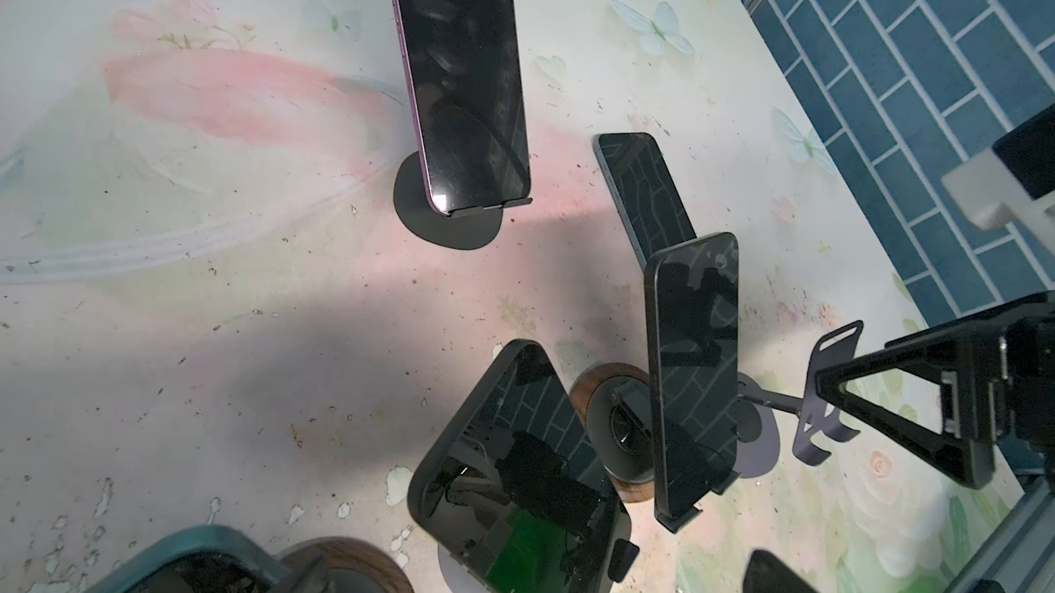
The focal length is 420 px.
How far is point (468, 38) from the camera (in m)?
0.24
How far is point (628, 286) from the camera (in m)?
0.36
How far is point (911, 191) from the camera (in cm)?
54.9
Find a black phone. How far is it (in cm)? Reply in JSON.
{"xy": [689, 270], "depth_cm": 21.4}
